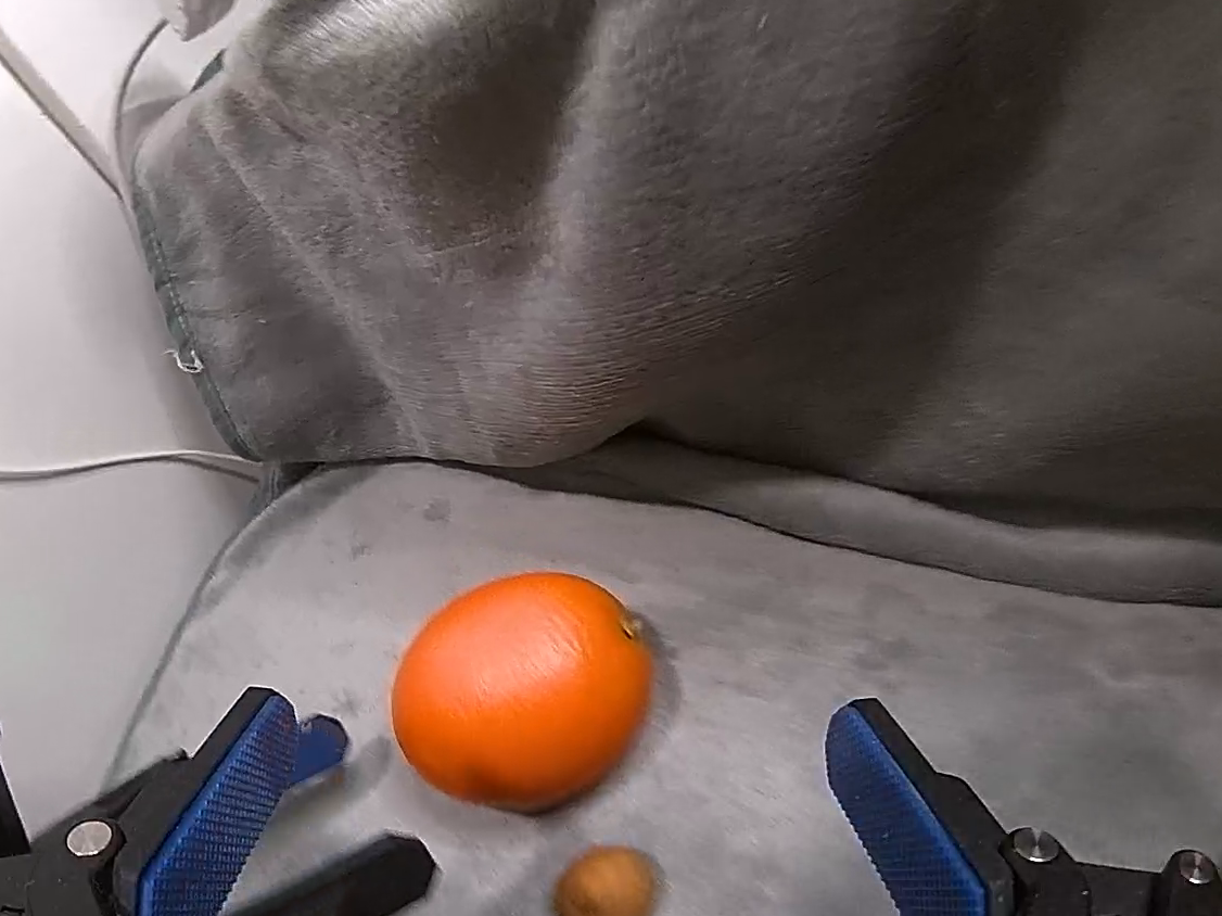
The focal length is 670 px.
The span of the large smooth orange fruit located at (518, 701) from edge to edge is 6.7 cm.
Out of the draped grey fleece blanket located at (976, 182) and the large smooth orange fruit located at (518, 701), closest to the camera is the draped grey fleece blanket.
